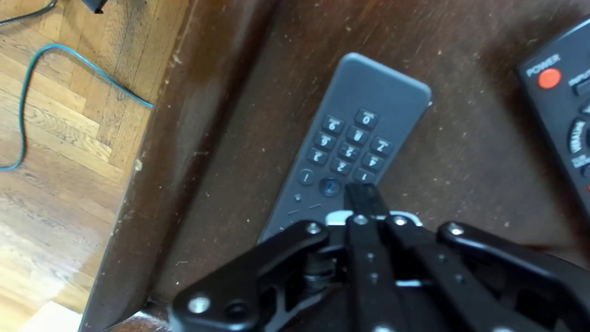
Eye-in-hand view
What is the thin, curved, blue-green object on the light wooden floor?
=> The thin, curved, blue-green object appears to be a cable.
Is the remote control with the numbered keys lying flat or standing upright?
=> The remote control with the numbered keys is lying flat.
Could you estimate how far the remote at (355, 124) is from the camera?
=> 16.5 centimetres.
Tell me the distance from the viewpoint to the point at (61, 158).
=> 101.7 centimetres.
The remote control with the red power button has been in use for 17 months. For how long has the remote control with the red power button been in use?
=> The remote control with the red power button has been in use for 17 months.
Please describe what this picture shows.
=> The picture shows a black gripper above a dark brown wooden surface on which two dark remote controls lie, with a light wooden floor and a thin blue-green cable visible to the left.
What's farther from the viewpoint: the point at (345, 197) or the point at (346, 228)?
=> The point at (345, 197).
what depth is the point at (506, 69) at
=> 17.2 centimetres.
